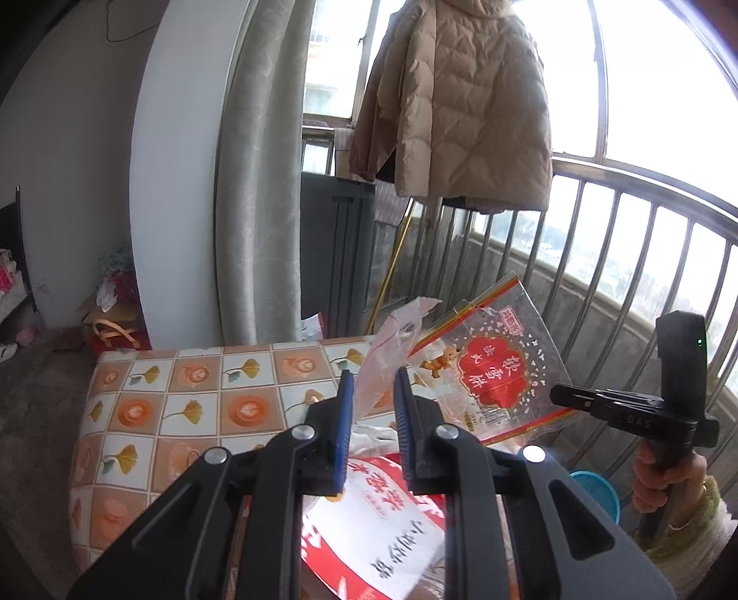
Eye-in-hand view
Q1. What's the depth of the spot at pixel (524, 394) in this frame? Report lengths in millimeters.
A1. The depth is 226 mm.

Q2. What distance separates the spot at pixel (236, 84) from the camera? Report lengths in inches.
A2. Its depth is about 20.8 in.

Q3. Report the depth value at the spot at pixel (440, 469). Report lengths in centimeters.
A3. 6.5 cm from the camera.

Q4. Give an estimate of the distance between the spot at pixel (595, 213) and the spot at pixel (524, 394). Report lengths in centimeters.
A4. roughly 87.5 cm

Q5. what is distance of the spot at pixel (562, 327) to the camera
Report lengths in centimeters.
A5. The depth is 88.7 cm.

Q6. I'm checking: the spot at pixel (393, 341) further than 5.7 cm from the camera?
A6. yes

